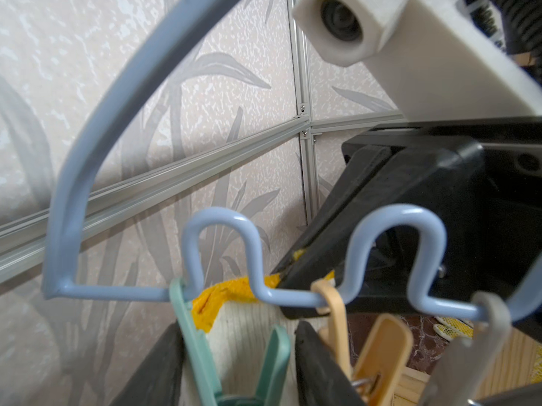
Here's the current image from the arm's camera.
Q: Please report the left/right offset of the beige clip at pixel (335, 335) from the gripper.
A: 3.1 centimetres to the right.
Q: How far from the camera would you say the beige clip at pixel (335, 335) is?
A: Depth: 8.0 centimetres.
